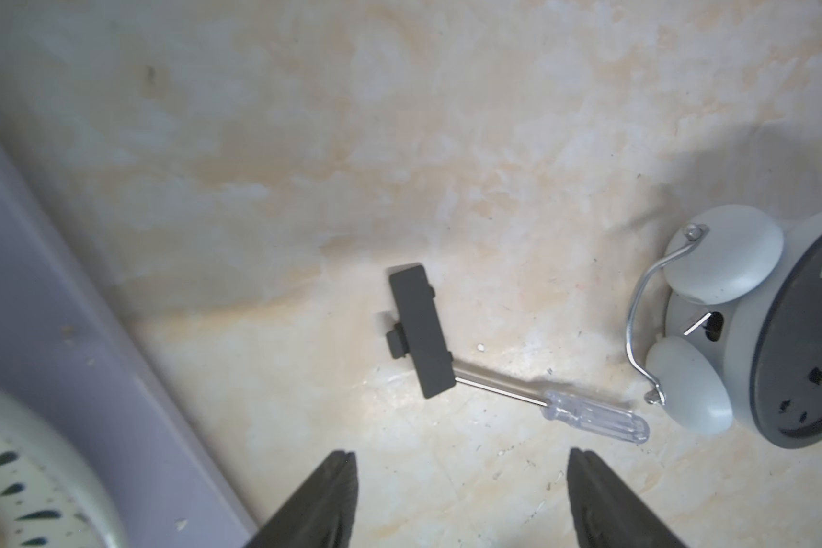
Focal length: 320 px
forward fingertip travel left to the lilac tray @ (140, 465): 0.02 metres
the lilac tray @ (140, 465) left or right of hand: left
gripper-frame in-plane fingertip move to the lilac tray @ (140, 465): left 0.12 metres and down 0.03 metres
